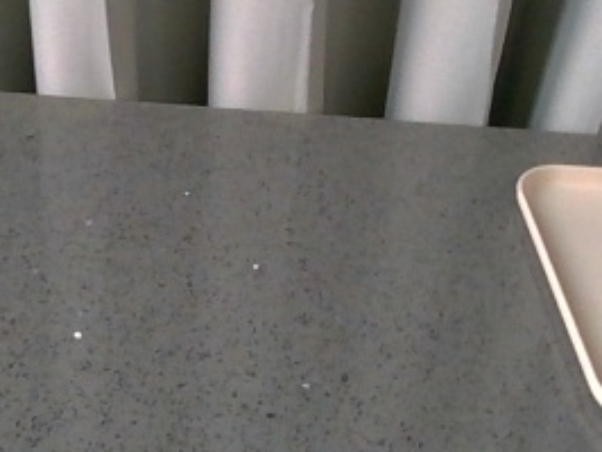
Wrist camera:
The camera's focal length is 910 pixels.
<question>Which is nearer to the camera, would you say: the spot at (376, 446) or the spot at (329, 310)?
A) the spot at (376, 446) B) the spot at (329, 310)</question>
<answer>A)</answer>
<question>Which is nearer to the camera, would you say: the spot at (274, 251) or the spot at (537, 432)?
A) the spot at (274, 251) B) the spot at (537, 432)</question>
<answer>B)</answer>
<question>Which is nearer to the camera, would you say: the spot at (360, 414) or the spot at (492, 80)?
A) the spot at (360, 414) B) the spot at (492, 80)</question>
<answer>A)</answer>
